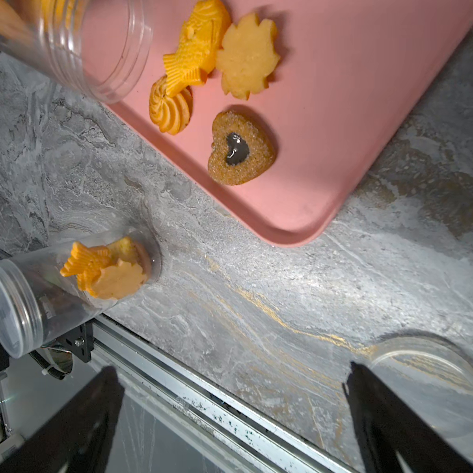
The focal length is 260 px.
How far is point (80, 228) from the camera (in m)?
0.33
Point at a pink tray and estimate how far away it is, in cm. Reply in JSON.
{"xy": [364, 53], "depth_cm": 14.3}
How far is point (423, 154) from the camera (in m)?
0.14
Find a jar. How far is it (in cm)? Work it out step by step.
Pixel: (47, 289)
Edges: (56, 244), (89, 319)
Apparent span = √((89 − 56)² + (319 − 244)²) = 82 px
Actual span ≈ 6.5 cm
Depth = focal length × actual span / apparent span = 260 × 6.5 / 82 = 20.6 cm
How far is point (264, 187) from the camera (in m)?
0.19
